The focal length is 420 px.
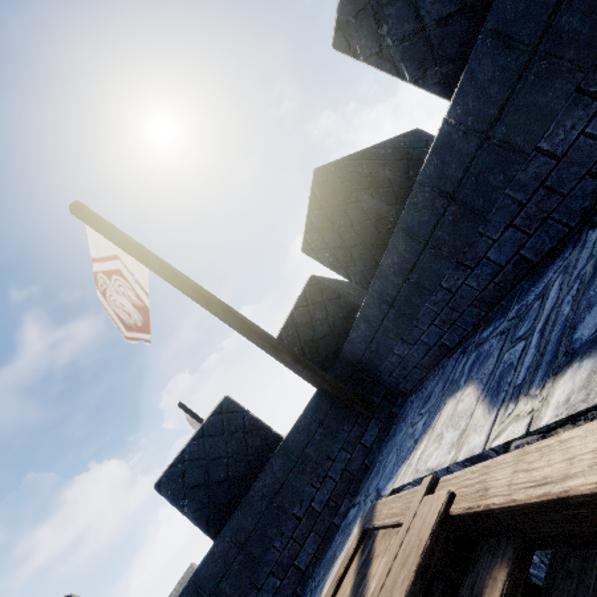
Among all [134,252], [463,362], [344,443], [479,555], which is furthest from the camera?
[134,252]

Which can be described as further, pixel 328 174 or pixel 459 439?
pixel 328 174

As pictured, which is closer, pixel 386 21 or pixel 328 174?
pixel 386 21

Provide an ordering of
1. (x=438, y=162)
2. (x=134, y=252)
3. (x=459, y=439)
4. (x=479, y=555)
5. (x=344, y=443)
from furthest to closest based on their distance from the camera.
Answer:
1. (x=134, y=252)
2. (x=344, y=443)
3. (x=438, y=162)
4. (x=459, y=439)
5. (x=479, y=555)

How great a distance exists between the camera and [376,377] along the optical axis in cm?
568

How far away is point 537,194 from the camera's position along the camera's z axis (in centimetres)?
251

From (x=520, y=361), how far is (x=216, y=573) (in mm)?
3983

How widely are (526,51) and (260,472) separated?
196 inches

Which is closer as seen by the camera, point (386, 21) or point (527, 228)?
point (386, 21)

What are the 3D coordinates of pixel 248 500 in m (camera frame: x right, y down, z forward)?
(-0.56, 2.24, 4.95)

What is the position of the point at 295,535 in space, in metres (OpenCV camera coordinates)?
(-0.04, 2.55, 4.85)

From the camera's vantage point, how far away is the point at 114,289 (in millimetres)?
7619

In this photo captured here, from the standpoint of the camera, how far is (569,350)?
1.73 metres

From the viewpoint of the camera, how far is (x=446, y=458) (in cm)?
251

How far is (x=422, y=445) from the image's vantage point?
328cm

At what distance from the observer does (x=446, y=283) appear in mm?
3557

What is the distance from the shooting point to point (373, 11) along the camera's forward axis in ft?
8.24

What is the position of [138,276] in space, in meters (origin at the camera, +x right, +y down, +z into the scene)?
(-2.58, -0.38, 6.83)

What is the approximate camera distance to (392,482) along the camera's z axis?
3558 mm

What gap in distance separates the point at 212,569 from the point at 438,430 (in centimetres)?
307

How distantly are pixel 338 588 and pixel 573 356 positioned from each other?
249cm

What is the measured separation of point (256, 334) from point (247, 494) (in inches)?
74.8

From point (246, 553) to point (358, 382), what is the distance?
2.31 m
